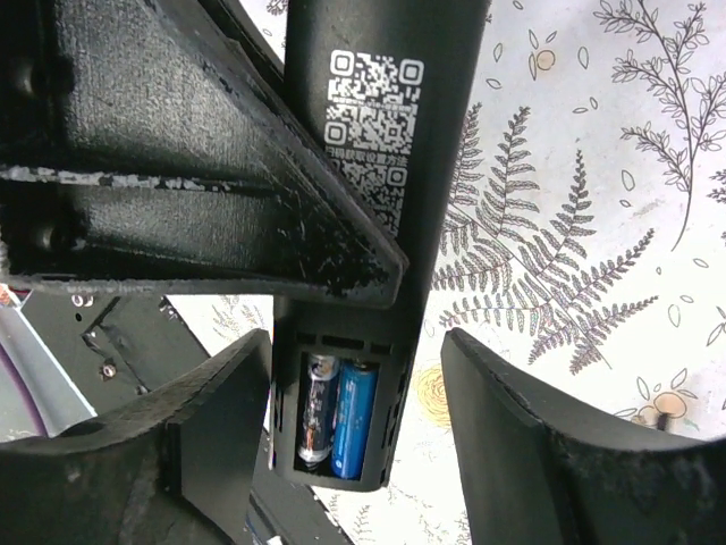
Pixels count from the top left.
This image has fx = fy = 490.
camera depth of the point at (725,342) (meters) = 0.199
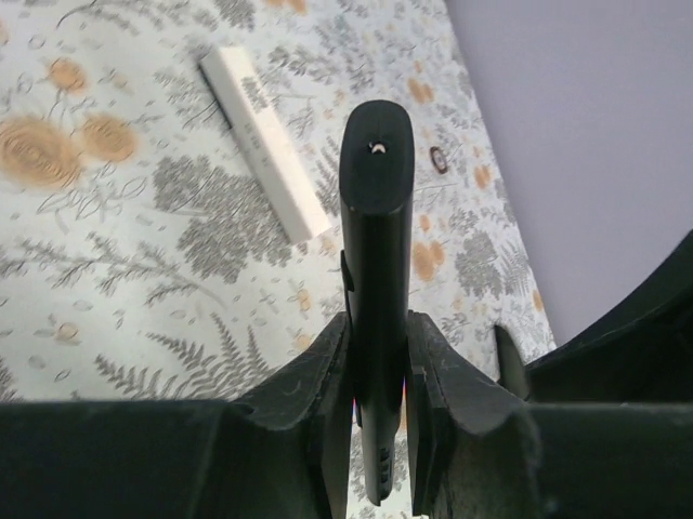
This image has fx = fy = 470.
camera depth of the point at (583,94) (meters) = 0.745
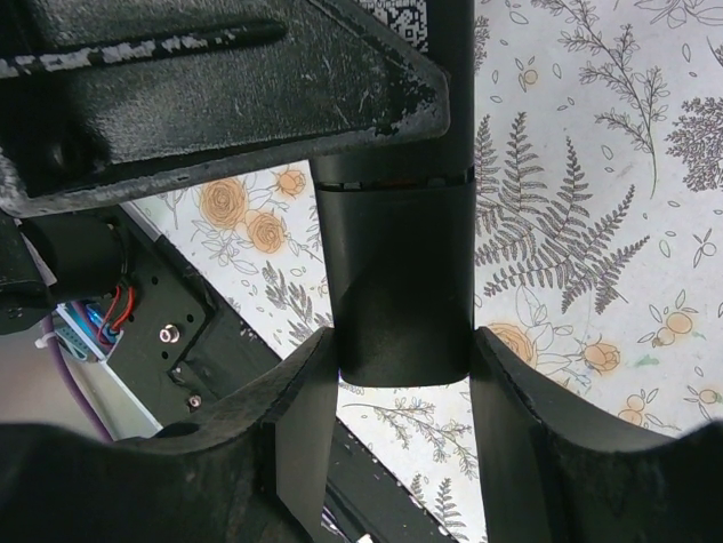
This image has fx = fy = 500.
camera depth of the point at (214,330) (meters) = 0.373
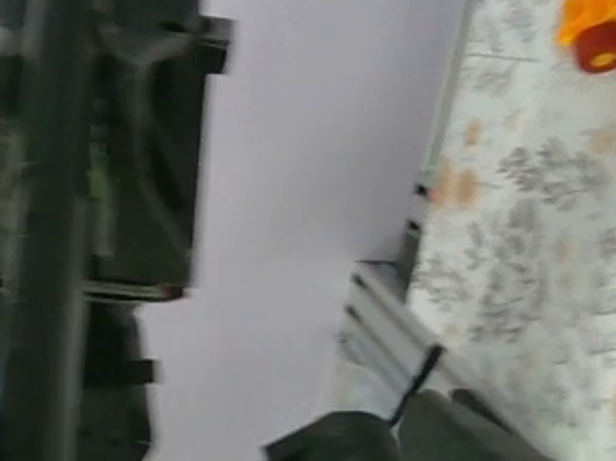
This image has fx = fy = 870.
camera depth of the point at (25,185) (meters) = 0.135
